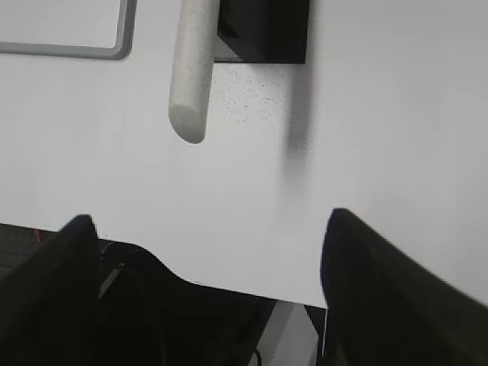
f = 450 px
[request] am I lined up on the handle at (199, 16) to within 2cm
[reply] no
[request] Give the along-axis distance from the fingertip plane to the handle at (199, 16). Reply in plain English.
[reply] The approach depth from the fingertips to the handle at (199, 16) is about 137mm.
